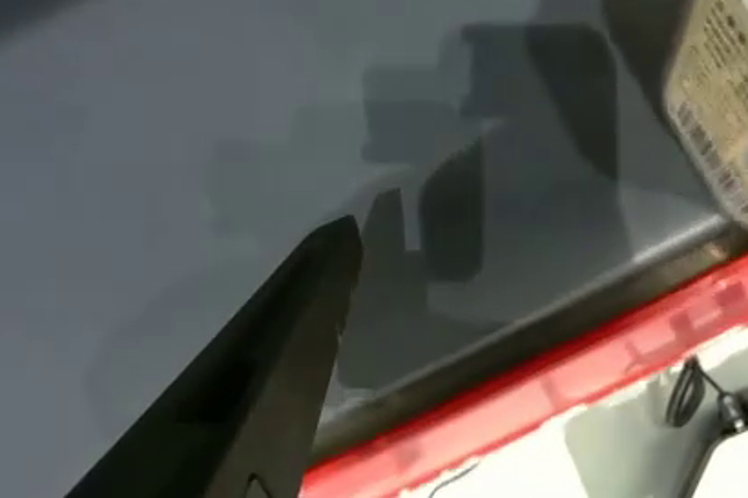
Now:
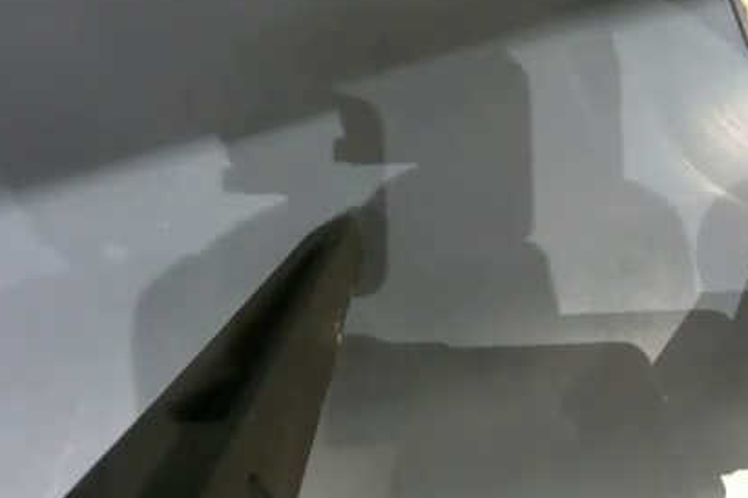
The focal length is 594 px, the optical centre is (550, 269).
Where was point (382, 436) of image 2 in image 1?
[312, 168]
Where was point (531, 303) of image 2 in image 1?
[419, 53]
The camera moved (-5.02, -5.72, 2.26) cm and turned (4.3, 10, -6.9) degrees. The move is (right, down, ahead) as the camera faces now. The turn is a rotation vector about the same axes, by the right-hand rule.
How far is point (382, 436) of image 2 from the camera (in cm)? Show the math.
In image 1: (312, 168)
Lens distortion: small
With the camera's turn undone = (312, 168) rotated by (-4.3, -10, 6.9) degrees = (198, 170)
Shift in y = 170 - 436 = -266 px
Pixels from centre = 170 - 269 = -99 px
Depth = (focal length × move down - pixels from centre × move ahead) / shift = (594 × (-5.72) - (-99) × 2.26) / (-266) = (-3397.68 - (-223.74)) / (-266) = -3173.94 / (-266) = 11.9 cm
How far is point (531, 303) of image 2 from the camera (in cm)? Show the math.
In image 1: (419, 53)
Lens distortion: small
With the camera's turn undone = (419, 53) rotated by (-4.3, -10, 6.9) degrees = (336, 72)
Shift in y = 72 - 303 = -231 px
Pixels from centre = 72 - 269 = -197 px
Depth = (focal length × move down - pixels from centre × move ahead) / shift = (594 × (-5.72) - (-197) × 2.26) / (-231) = (-3397.68 - (-445.22)) / (-231) = -2952.46 / (-231) = 12.8 cm
